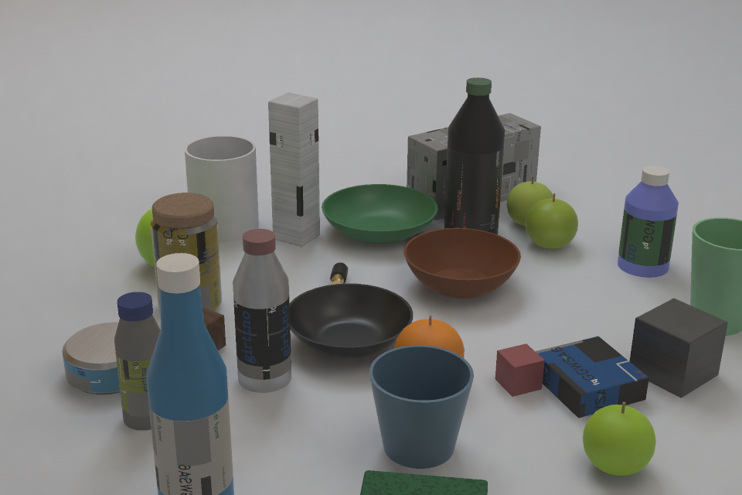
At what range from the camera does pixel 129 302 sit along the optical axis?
924 mm

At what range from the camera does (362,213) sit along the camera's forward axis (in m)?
1.381

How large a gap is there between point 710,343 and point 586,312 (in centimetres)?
17.5

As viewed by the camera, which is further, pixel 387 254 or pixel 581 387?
pixel 387 254

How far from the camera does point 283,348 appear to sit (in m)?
1.009

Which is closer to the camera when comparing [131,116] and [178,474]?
[178,474]

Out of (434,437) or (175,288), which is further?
(434,437)

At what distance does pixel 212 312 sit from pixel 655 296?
49.7 cm

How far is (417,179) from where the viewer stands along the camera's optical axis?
1.387 m

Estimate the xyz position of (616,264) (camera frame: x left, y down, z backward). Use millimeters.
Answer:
(-294, 21, -1269)

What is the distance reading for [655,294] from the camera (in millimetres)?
1204

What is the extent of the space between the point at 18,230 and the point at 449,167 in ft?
1.797

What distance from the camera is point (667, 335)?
100.7cm

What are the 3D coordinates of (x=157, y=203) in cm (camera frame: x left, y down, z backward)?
(22.6, -4.7, -111.9)

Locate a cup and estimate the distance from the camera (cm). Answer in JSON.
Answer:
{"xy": [718, 270], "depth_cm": 108.5}

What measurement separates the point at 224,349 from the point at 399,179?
497mm

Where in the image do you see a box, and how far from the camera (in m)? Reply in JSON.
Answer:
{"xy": [294, 168], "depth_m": 1.262}

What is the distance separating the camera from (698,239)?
1091 mm

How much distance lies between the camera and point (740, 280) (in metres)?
1.085
